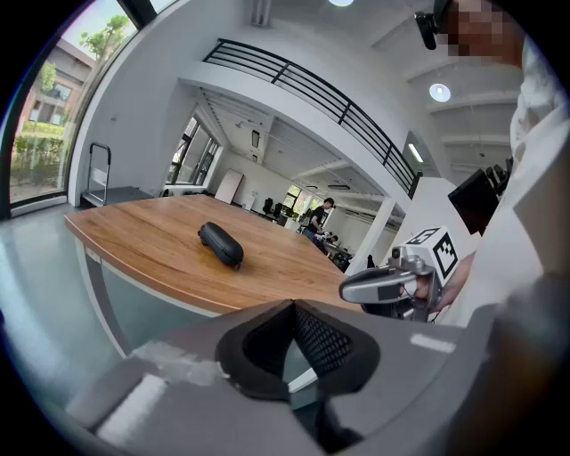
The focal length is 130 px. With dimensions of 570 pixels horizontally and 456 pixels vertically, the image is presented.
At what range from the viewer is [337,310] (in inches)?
3.23

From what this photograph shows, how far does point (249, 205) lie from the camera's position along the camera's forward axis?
18.066 ft

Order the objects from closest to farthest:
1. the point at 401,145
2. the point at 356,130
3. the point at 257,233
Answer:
the point at 257,233, the point at 356,130, the point at 401,145

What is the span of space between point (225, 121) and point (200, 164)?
185.5cm

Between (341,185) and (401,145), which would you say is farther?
(341,185)

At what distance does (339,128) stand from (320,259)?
2515 millimetres

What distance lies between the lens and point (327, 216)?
16.160ft

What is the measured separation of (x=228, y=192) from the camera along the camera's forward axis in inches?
205.39

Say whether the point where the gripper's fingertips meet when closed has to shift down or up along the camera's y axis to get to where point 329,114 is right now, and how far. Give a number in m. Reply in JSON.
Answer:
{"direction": "up", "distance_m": 2.250}

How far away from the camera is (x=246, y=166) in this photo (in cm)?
514.0

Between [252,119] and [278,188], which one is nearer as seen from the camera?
[252,119]

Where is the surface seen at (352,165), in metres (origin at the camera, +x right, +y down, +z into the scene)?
(1.278, -1.340, 2.429)

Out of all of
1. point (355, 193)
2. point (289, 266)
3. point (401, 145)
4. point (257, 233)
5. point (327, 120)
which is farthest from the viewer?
point (355, 193)

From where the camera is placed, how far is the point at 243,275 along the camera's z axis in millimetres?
296

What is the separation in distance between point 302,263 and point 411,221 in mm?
3476

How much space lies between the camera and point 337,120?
6.781ft

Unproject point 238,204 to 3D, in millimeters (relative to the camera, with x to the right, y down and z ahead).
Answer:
(-2139, -1131, 5421)

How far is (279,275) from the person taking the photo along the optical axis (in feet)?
1.216

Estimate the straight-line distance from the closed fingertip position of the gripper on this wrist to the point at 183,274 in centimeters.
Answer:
22.4

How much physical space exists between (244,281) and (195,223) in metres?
0.307

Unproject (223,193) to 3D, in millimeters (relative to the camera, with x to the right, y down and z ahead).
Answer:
(-2713, -1568, 5201)

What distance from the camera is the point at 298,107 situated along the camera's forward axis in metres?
1.794

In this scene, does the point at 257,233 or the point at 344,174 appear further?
the point at 344,174

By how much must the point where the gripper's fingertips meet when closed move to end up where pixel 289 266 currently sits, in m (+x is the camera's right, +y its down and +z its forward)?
(-0.008, 0.068, 0.340)

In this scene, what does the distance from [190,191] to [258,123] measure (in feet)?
9.916

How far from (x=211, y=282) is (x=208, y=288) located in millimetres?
17

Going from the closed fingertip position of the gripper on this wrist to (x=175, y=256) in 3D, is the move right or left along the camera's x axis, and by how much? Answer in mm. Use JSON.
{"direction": "left", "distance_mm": 246}
